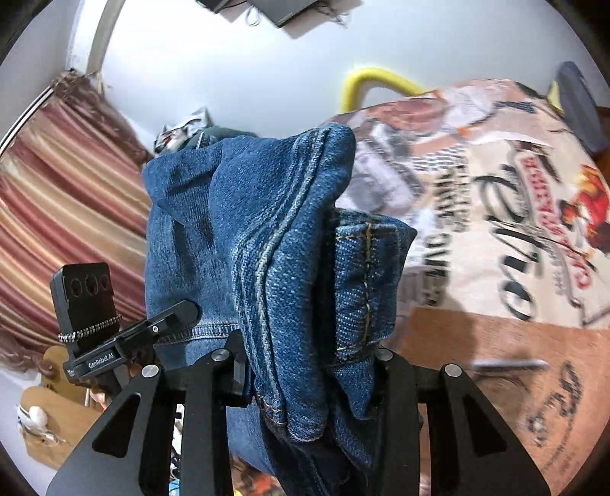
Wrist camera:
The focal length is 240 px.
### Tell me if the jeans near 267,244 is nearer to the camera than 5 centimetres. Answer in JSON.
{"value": false}

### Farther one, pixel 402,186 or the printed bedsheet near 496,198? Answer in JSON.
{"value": "pixel 402,186"}

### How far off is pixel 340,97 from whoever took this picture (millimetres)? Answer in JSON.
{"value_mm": 1052}

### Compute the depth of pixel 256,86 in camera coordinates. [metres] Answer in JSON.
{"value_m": 1.091}

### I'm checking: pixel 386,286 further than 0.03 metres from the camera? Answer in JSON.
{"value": true}

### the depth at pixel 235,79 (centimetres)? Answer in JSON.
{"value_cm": 106.3}

